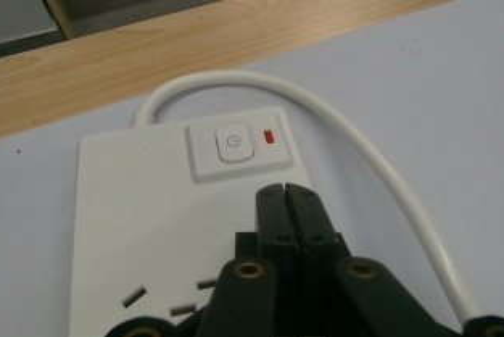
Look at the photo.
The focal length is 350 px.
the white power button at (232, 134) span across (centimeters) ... 1.2
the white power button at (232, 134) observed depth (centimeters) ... 13.8
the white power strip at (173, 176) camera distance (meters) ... 0.131
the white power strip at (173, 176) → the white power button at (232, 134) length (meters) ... 0.028
